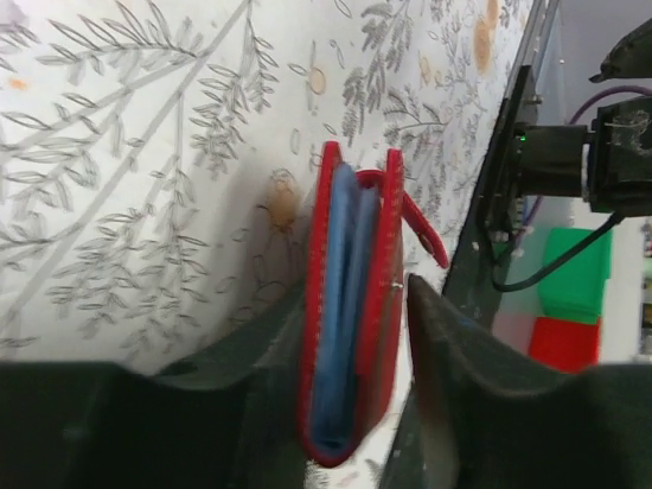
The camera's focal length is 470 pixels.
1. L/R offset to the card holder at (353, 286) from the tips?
Left: 0.2 cm
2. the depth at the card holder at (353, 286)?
11.4 cm
